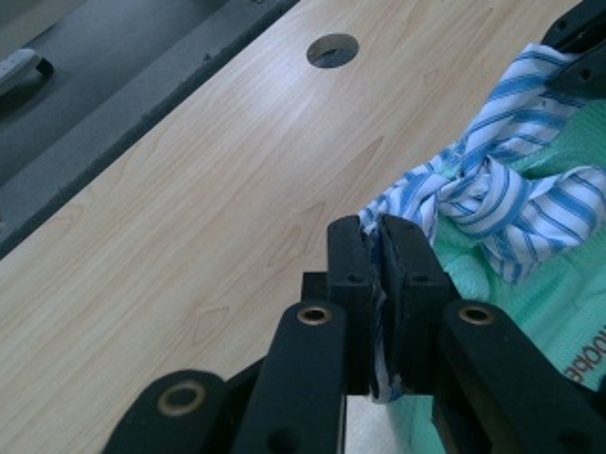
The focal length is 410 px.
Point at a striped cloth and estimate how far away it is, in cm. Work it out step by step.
Position in the image: (529, 218)
Opposite edges: (463, 137), (572, 246)
Span in the image = √((572 − 463)² + (246 − 137)²) = 154 px
Actual span ≈ 4.7 cm
Distance from the camera = focal length × actual span / span in the image = 410 × 4.7 / 154 = 12.5 cm
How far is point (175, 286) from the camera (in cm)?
28.6
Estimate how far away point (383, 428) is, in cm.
21.9
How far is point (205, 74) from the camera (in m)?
1.211
